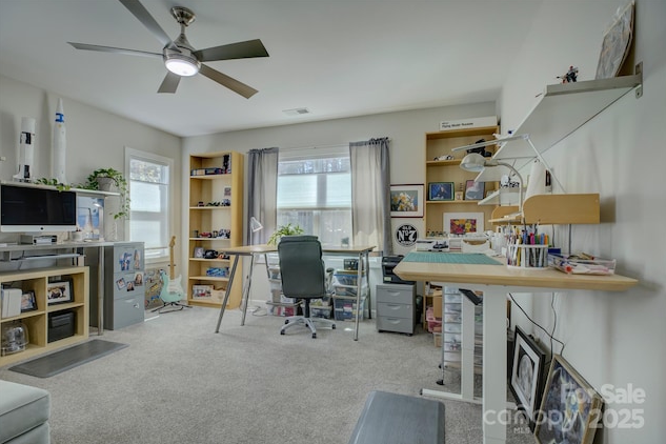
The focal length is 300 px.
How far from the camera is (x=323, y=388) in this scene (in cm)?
209

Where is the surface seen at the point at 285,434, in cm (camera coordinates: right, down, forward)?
(-26, 115, 162)

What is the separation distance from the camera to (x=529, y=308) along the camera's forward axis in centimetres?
210

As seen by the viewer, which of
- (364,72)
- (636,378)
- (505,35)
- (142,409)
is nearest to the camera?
(636,378)

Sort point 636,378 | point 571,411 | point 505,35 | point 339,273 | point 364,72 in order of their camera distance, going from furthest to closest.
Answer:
point 339,273
point 364,72
point 505,35
point 571,411
point 636,378

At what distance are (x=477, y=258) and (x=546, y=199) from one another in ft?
1.88

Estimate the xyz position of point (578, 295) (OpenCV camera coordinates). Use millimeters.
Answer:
(1119, 333, 1367)

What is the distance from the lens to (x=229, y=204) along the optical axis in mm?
4508

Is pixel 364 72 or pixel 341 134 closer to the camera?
pixel 364 72

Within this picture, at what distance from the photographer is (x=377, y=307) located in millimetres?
3319

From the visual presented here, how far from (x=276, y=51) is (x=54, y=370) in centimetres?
310

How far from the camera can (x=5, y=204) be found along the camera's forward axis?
8.68ft

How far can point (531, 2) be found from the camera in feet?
6.30

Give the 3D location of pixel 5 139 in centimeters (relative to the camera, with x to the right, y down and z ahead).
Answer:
(-310, -78, 282)

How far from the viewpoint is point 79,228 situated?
10.9ft

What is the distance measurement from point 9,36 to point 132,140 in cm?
188

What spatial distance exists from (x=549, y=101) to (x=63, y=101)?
4485mm

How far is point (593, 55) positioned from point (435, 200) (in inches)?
90.1

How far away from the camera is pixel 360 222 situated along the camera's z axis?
3.93m

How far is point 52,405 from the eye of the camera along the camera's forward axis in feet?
6.14

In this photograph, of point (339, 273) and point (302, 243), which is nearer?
point (302, 243)

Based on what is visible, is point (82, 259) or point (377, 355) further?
point (82, 259)

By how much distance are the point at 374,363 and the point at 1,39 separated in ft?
12.8
